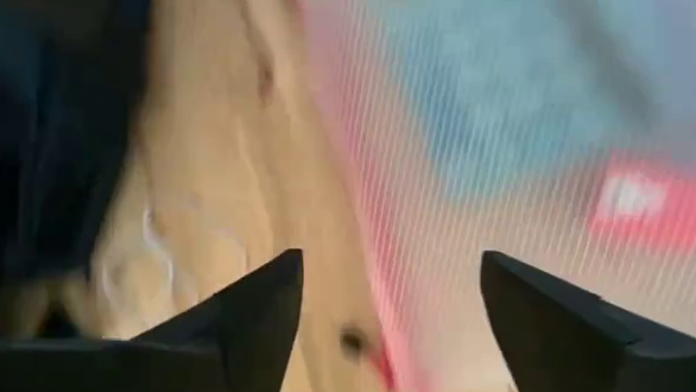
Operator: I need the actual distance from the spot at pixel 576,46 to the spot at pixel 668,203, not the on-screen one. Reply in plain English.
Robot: The spot at pixel 576,46 and the spot at pixel 668,203 are 9.1 cm apart.
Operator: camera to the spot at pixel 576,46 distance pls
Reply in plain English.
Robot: Looking through the camera, the spot at pixel 576,46 is about 19.7 cm away.
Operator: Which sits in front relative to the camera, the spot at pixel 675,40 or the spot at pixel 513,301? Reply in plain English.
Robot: Weighing the spot at pixel 675,40 against the spot at pixel 513,301 for camera distance, the nearer is the spot at pixel 513,301.
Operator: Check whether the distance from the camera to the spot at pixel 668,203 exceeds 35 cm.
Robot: No.
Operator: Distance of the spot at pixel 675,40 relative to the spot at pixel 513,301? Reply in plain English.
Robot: Measured in 3D, the distance from the spot at pixel 513,301 to the spot at pixel 675,40 is 18.6 cm.
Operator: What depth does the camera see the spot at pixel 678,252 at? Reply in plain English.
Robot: The camera sees the spot at pixel 678,252 at a depth of 18.4 cm.
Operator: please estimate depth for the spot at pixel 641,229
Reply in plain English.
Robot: The spot at pixel 641,229 sits 18.9 cm from the camera.
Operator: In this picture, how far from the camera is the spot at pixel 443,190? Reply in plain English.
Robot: The spot at pixel 443,190 appears at a camera distance of 22.5 cm.
